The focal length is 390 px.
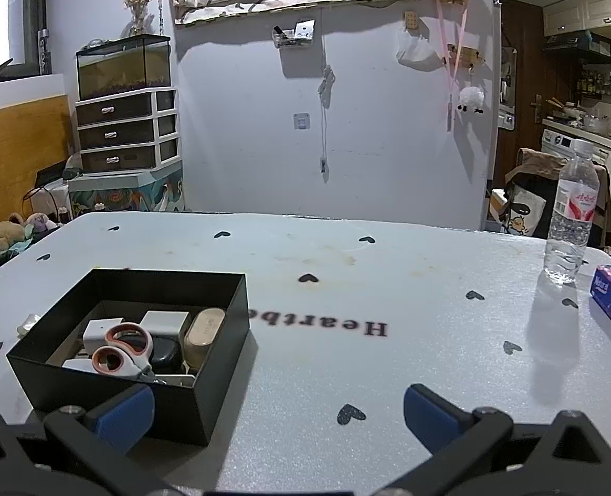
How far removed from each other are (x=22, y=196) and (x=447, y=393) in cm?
154.0

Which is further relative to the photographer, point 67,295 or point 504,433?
point 67,295

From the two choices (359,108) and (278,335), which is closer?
(278,335)

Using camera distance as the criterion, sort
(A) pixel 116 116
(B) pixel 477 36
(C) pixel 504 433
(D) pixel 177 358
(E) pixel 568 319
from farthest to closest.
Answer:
1. (A) pixel 116 116
2. (B) pixel 477 36
3. (E) pixel 568 319
4. (D) pixel 177 358
5. (C) pixel 504 433

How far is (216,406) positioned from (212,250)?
14.17 inches

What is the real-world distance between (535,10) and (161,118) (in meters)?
3.264

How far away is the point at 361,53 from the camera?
3.923ft

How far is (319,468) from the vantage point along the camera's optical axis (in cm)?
26.5

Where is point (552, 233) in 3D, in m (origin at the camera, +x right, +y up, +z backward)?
(0.396, 0.034, -0.536)

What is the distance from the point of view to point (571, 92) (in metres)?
2.677

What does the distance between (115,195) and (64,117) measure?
1.972 feet

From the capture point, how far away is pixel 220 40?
4.093 ft

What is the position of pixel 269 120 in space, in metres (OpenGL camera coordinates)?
(-0.124, 0.459, -1.352)

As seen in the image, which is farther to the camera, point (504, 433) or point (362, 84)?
point (362, 84)

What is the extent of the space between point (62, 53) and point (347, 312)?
167.2 cm

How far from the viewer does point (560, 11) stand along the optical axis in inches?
86.46

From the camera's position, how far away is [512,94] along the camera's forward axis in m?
2.887

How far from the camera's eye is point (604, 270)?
0.457 meters

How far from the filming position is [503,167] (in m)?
2.880

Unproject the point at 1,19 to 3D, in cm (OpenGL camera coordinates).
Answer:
(-124.2, 102.9, -105.4)

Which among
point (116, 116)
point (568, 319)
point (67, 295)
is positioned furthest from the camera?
point (116, 116)

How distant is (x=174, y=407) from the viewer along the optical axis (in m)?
0.264

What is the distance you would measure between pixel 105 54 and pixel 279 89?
64.9cm
